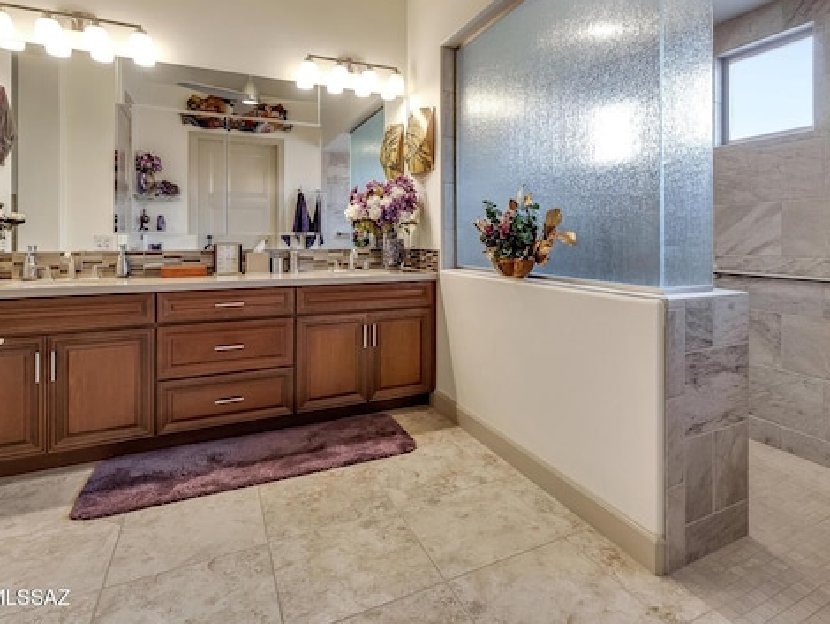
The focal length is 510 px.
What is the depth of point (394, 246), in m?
3.334
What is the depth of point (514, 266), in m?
2.297
